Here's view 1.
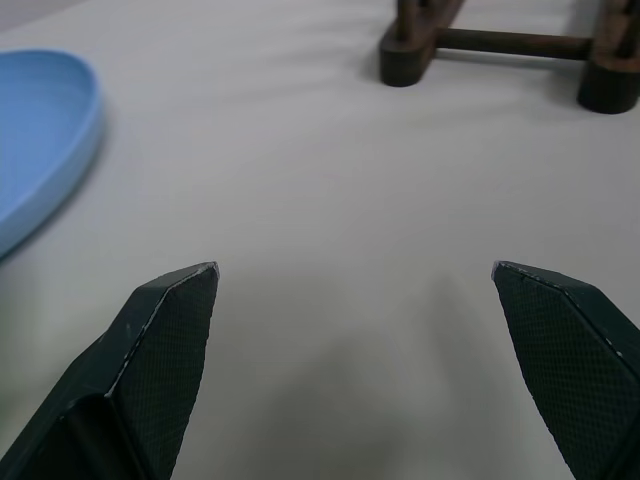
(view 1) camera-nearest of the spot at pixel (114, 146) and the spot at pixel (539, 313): The spot at pixel (539, 313).
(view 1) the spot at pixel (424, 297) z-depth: 0.118m.
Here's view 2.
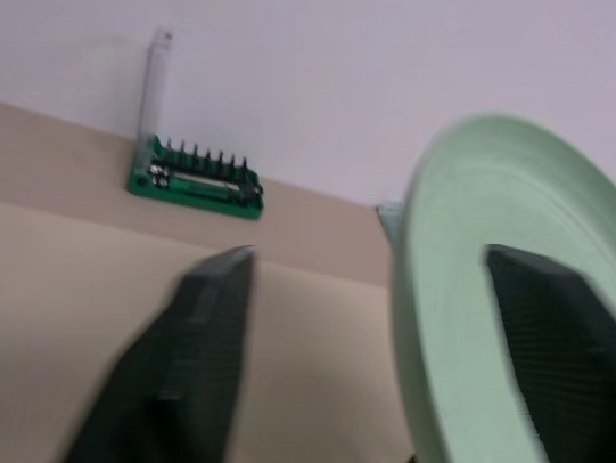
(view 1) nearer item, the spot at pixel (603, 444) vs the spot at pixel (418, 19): The spot at pixel (603, 444).
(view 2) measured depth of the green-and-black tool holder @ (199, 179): 0.530m.
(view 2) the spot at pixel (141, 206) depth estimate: 0.472m.
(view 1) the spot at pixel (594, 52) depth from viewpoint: 0.169m.
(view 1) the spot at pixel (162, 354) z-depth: 0.068m.
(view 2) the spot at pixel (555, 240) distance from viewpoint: 0.211m.
